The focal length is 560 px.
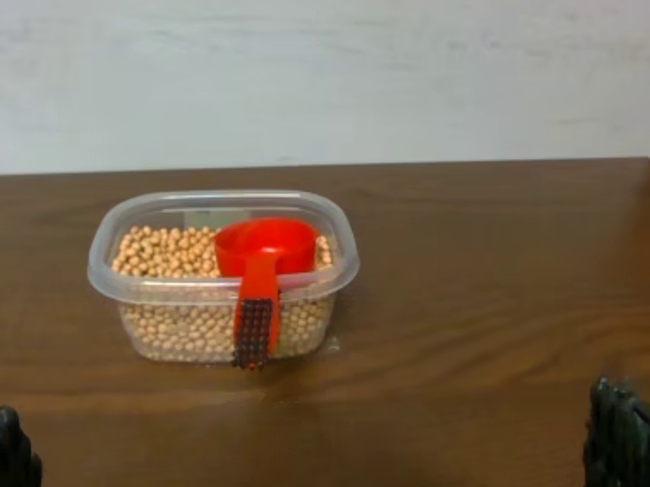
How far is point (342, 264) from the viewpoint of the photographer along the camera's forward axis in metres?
0.33

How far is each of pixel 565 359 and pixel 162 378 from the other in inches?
10.24

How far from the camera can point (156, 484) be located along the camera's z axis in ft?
0.89

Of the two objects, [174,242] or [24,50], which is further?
[24,50]

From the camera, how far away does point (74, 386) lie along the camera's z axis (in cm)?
32.3

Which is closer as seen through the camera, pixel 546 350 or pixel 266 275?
pixel 266 275

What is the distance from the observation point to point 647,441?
0.08 m

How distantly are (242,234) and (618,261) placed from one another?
32.7 cm

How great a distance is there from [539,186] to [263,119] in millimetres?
307

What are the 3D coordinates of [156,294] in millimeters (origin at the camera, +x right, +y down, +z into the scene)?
(-91, 27, 294)

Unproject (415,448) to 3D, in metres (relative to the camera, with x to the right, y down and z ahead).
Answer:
(0.049, 0.111, 0.302)

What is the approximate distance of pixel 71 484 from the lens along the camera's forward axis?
26.7 cm

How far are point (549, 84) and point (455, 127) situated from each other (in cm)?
11.3

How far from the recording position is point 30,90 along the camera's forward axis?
1.753 feet

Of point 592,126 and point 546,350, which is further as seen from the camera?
point 592,126

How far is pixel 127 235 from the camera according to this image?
361 millimetres

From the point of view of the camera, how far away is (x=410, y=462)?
294 mm

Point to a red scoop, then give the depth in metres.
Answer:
(261, 268), 0.310 metres

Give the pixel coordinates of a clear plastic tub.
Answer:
(222,276)
